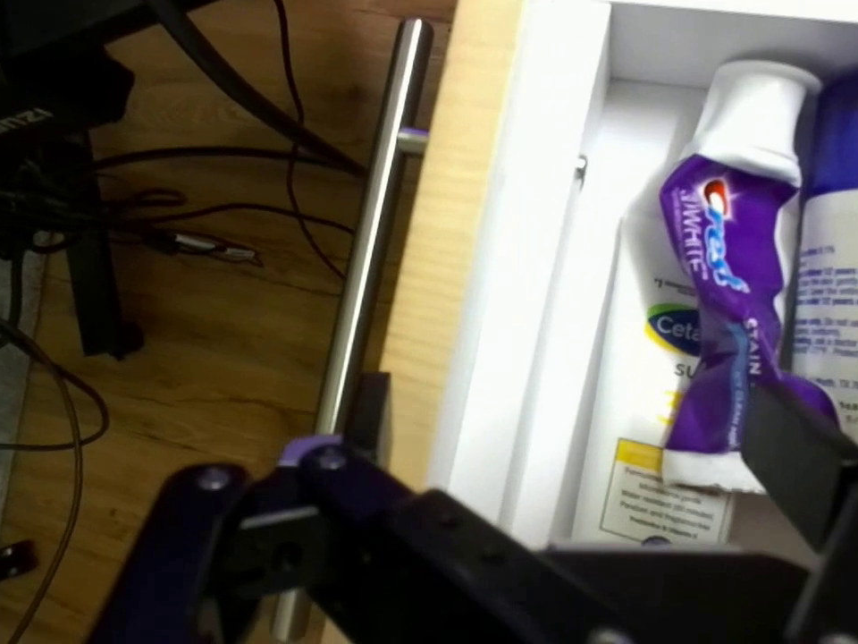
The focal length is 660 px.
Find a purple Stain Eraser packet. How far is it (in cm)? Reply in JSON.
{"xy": [730, 189], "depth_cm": 18.5}
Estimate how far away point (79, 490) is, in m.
1.134
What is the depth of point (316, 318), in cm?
104.4
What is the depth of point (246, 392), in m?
1.068
